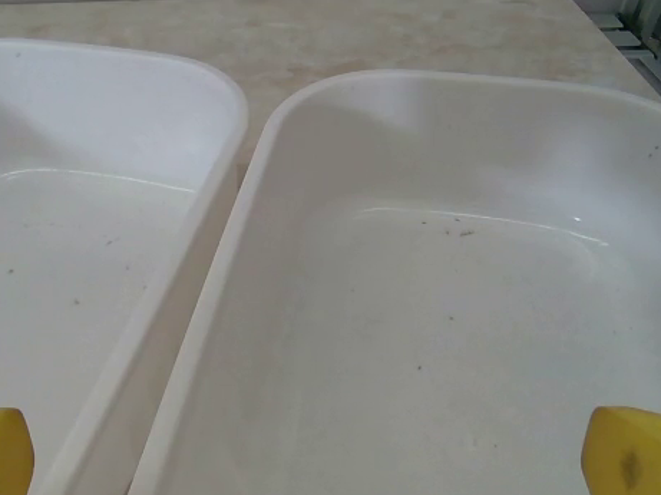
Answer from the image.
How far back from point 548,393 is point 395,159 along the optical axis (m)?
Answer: 0.047m.
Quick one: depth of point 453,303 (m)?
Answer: 0.224m.
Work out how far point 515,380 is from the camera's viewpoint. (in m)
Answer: 0.201m.
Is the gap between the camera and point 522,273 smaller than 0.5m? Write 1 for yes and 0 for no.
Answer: 1
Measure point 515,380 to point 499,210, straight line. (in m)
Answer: 0.082m.
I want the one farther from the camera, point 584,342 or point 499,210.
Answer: Point 499,210.
